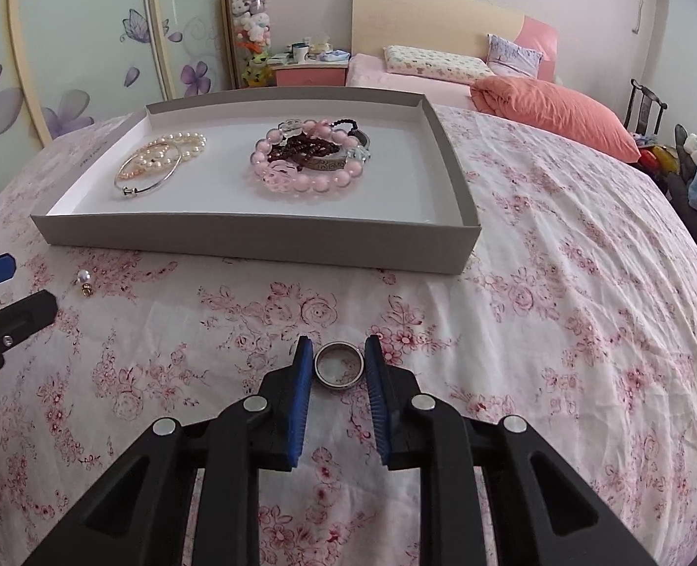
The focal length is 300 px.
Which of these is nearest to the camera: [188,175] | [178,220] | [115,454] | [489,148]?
[115,454]

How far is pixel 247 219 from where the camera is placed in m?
0.131

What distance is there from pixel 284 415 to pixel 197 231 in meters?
0.109

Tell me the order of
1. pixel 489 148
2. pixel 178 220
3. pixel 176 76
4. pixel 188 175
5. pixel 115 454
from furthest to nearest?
pixel 176 76 → pixel 489 148 → pixel 188 175 → pixel 178 220 → pixel 115 454

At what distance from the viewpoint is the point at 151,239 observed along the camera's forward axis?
0.485 ft

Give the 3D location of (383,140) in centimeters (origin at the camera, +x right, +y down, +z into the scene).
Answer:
(3.1, -12.4, 24.3)

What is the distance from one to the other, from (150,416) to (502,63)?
2255mm

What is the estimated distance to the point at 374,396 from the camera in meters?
0.093

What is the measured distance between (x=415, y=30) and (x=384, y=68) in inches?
18.01

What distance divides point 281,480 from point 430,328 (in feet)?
0.306

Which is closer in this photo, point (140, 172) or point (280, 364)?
point (280, 364)

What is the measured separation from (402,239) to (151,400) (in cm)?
13.8

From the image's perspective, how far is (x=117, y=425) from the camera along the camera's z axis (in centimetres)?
9.8

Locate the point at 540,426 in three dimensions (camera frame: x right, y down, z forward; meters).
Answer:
(0.087, 0.066, 0.106)

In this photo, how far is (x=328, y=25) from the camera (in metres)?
1.480

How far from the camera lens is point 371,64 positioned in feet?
4.691

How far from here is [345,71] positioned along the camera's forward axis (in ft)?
4.874

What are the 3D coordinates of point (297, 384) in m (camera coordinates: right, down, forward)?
(-0.015, 0.030, 0.087)

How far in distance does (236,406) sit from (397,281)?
0.104 m

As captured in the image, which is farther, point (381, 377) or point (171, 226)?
point (171, 226)

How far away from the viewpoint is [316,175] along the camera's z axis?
0.207 meters

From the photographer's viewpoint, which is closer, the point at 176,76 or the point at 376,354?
the point at 376,354

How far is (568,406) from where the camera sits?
11.0 centimetres
